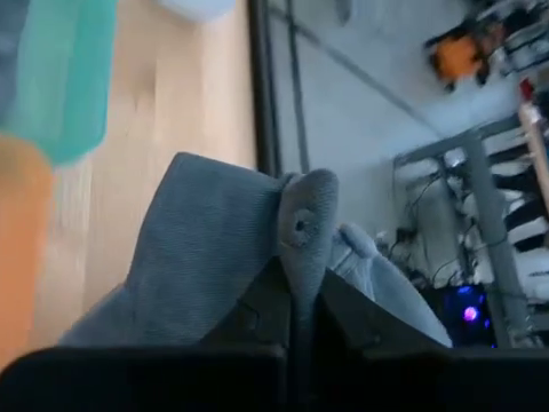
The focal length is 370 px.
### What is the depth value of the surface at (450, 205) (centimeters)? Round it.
252

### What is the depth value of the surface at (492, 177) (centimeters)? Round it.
231

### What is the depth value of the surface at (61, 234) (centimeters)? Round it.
22

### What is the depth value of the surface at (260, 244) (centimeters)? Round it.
10

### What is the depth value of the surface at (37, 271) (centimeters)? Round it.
21

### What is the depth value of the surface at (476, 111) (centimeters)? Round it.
482

